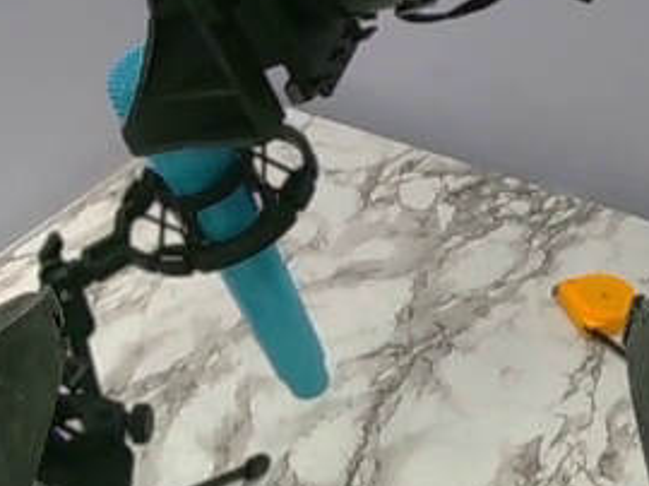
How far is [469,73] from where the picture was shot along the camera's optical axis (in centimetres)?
95.0

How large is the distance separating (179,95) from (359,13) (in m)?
0.083

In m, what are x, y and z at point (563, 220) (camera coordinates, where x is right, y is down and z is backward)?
(0.227, -0.022, -0.882)

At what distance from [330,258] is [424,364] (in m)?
0.154

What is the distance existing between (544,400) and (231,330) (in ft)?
0.839

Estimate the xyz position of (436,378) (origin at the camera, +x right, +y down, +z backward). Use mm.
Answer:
(87, 104, -726)

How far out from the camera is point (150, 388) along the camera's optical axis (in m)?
0.733

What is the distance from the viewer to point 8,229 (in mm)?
884

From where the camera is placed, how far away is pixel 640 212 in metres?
0.924

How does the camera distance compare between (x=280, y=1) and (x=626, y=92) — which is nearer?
(x=280, y=1)

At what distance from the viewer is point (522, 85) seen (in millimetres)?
921

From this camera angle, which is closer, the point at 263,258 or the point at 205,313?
the point at 263,258

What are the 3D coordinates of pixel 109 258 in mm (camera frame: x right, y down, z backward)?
(-102, 7, -458)

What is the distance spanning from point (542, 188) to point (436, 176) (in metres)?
0.106

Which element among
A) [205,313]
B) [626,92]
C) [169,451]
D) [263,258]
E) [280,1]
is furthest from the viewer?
[626,92]

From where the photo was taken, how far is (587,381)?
71.7 centimetres

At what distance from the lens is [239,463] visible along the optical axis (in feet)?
2.203

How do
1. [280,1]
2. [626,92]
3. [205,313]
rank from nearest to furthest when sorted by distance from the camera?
[280,1] < [205,313] < [626,92]

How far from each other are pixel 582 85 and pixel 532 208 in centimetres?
12.7

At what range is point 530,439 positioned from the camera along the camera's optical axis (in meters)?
0.677

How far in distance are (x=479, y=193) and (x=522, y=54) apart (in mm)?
142

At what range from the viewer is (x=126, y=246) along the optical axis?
0.456 metres

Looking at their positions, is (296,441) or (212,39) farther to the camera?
(296,441)
